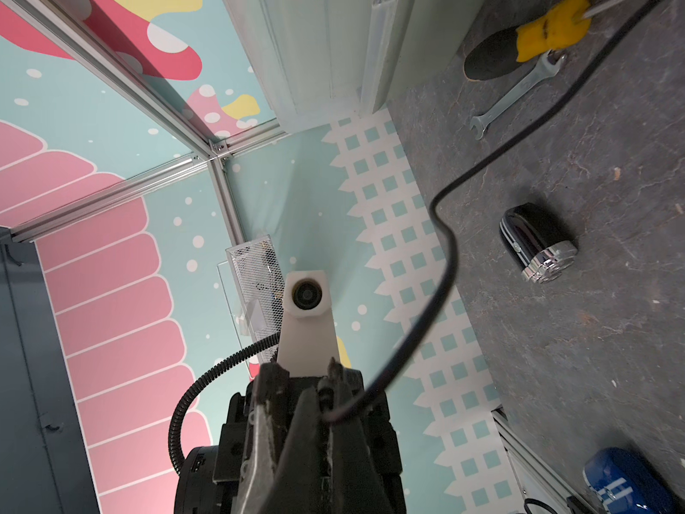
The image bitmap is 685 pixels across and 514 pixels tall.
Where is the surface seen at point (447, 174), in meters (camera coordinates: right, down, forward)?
(0.162, -0.122, 0.462)

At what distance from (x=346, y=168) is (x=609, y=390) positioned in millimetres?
567

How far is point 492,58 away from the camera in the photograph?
0.245 m

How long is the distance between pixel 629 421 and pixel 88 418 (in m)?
0.998

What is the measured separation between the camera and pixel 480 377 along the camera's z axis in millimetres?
665

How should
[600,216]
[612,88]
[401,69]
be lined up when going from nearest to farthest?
1. [612,88]
2. [600,216]
3. [401,69]

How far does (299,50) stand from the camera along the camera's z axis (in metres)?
0.238

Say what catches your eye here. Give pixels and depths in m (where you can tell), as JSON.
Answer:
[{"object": "thin black cable", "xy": [452, 256]}, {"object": "wrench", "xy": [515, 96], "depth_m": 0.271}]

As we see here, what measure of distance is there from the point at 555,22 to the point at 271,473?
0.287 m

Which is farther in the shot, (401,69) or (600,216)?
(401,69)

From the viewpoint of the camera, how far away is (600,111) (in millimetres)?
210

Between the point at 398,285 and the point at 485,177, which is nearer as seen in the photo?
the point at 485,177

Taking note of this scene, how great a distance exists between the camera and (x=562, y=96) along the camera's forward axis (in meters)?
0.232

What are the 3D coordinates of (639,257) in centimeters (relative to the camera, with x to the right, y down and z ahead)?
(21.3, 0.0, 22.2)

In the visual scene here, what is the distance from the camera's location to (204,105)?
54.2 cm

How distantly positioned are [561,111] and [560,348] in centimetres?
24.4

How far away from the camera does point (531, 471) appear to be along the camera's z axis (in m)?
0.556

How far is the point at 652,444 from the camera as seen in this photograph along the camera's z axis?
274 millimetres
